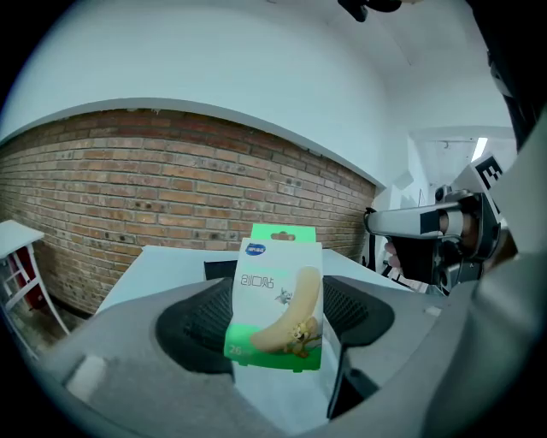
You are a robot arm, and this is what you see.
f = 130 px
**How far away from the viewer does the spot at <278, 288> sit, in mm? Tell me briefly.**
The distance from the camera to the spot at <278, 288> is 85 mm.

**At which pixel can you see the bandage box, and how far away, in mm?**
<277, 297>, 81 mm

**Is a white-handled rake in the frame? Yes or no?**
no

